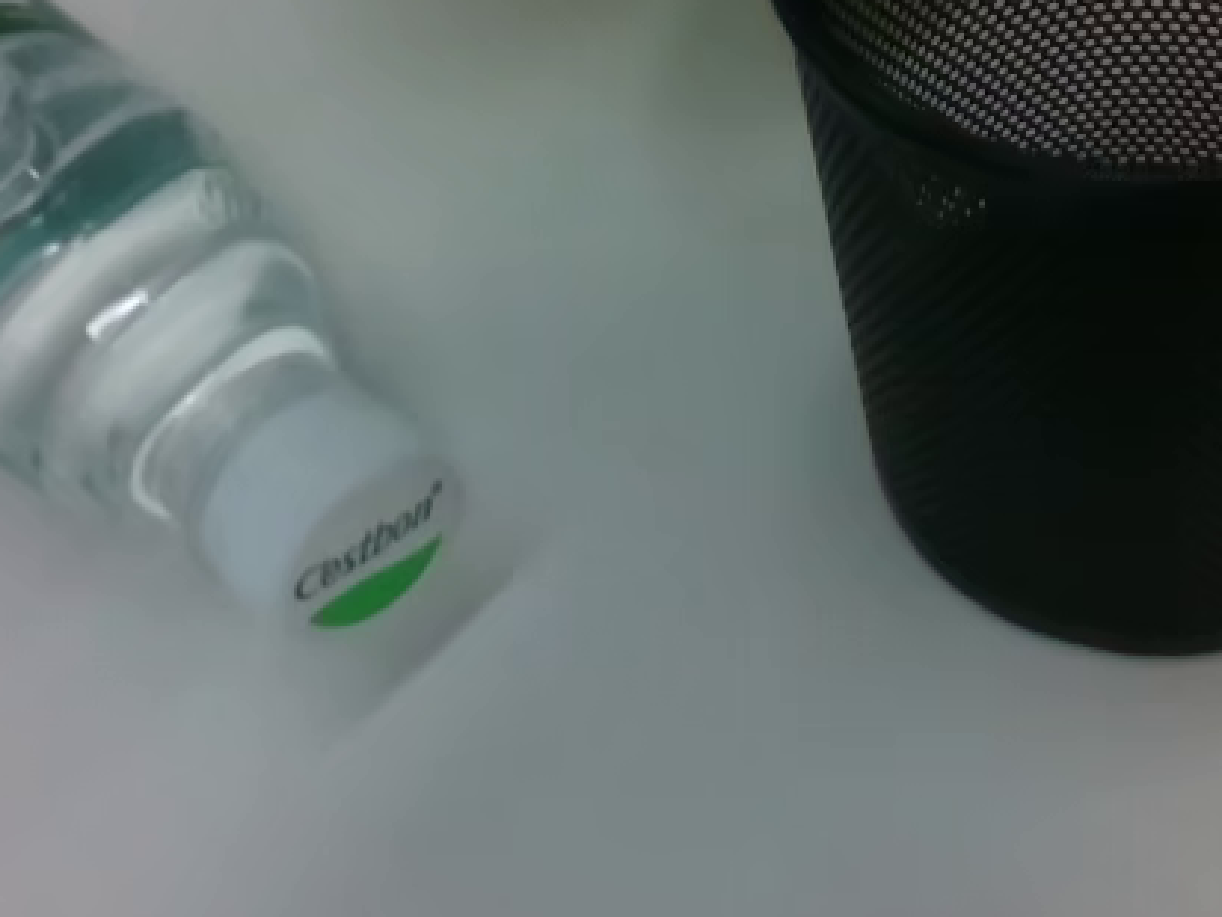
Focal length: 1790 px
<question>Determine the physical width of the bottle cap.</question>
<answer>0.031 m</answer>
